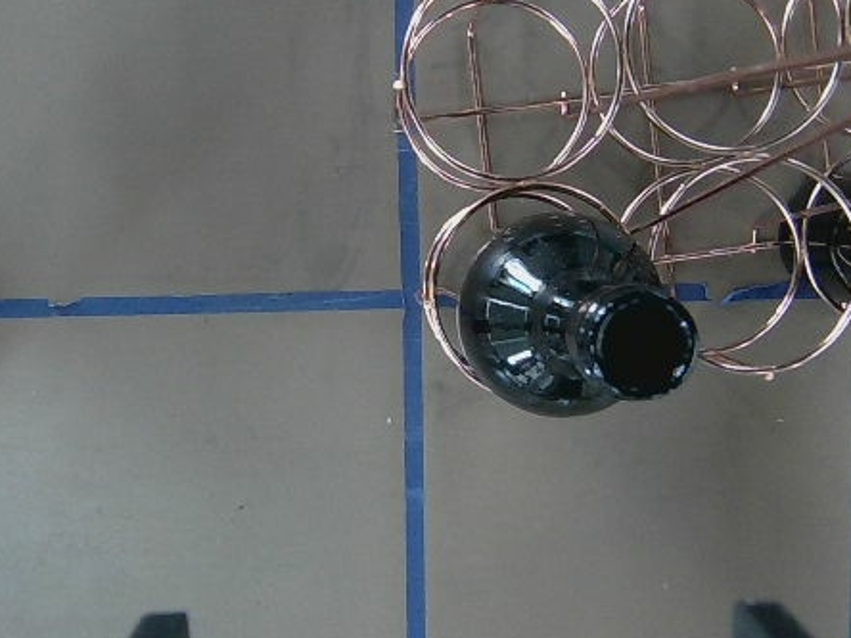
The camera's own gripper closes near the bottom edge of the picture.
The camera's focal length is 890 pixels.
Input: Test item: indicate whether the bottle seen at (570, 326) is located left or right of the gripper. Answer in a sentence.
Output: To reach the bottle seen at (570, 326), the hand has to go right.
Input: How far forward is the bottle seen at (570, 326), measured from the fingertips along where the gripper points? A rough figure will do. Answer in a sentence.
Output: Measured along the approach axis, the fingertips are short of the bottle seen at (570, 326) by 8 centimetres.
